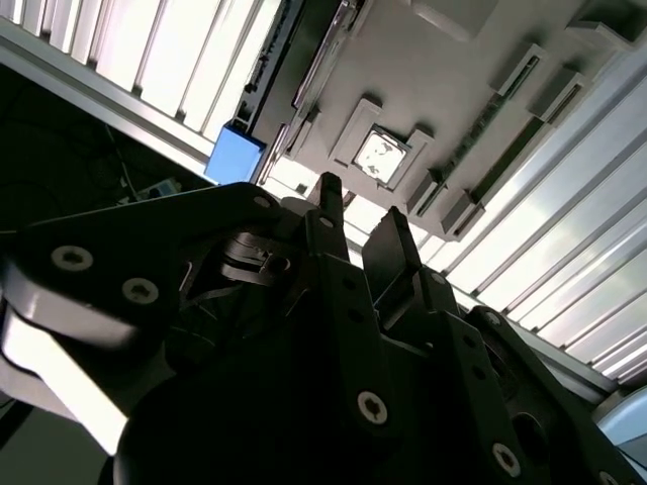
Estimate how far from the lens the spot at (285, 49) is. Measure in cm. Round it.
16 centimeters
State how much farther from the camera the chip at (383, 156) is than the spot at (311, 224). Measure in cm. Round it.
21 centimeters
Looking at this photo, what's the depth of the spot at (72, 144) in cm? Round it.
129 centimeters
Is the distance from the camera to the blue rail at (235, 156) greater than the distance to the spot at (563, 27)? Write 1 for yes and 0 for no.
0
Please compute the straight-line distance between the blue rail at (235, 156) and the chip at (383, 156). Measure in cm. Round it.
17 centimeters
What depth would a depth sensor at the camera report for the spot at (585, 157) in cm? Round it.
32 centimeters
Which one's nearer, the spot at (320, 241) or the spot at (498, 447)?
the spot at (498, 447)
Can you measure the spot at (585, 157) to the spot at (285, 49) in cm? Round it.
28 centimeters
